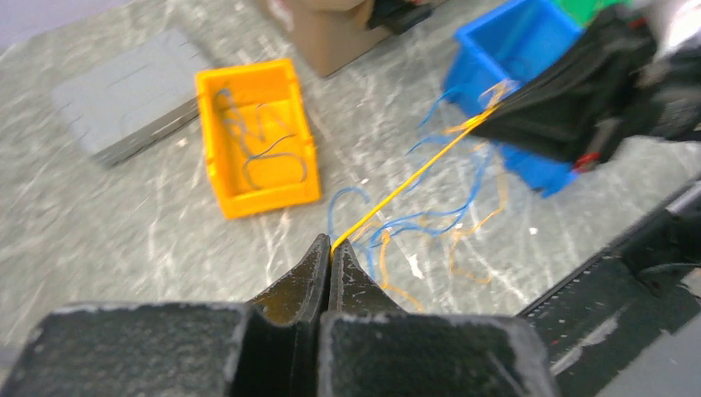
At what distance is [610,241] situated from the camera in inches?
19.67

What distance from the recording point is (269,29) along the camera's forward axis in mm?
565

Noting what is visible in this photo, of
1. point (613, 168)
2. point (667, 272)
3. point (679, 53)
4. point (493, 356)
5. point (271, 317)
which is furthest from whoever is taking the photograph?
point (613, 168)

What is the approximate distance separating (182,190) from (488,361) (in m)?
0.501

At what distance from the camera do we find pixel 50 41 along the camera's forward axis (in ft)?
1.731

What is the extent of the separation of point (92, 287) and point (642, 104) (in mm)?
561

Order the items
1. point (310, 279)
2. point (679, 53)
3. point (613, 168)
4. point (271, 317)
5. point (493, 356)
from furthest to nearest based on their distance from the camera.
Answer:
point (613, 168) → point (679, 53) → point (310, 279) → point (271, 317) → point (493, 356)

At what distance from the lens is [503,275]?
0.472m

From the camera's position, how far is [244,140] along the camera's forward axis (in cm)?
49.7

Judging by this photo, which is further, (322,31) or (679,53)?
(322,31)

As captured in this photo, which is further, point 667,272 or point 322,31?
point 667,272

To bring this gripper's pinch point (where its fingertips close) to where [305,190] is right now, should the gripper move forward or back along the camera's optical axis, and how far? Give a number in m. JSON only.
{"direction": "forward", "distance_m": 0.296}

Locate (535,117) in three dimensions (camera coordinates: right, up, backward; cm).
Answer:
(14.3, 6.4, -27.2)

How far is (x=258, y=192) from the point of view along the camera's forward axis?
1.424 feet

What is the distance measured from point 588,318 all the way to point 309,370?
0.528m

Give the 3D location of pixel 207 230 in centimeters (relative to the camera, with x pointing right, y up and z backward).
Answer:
(-18.3, -3.8, -45.9)

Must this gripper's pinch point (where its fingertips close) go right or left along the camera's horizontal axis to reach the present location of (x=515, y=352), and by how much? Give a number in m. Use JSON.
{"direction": "right", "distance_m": 0.021}

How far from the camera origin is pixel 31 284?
42.2 centimetres

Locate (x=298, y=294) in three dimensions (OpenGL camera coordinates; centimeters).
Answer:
(-1.2, -2.2, -8.5)

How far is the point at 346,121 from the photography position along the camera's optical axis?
52.5cm

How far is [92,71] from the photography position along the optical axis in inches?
18.24

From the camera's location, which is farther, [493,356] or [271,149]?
[271,149]

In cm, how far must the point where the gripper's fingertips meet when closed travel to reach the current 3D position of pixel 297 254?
31.9

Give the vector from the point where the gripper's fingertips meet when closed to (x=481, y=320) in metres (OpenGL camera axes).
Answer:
(0.019, 0.006, 0.116)

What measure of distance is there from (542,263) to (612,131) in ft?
0.938

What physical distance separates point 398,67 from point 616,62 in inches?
14.86

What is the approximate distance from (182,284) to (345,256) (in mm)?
391
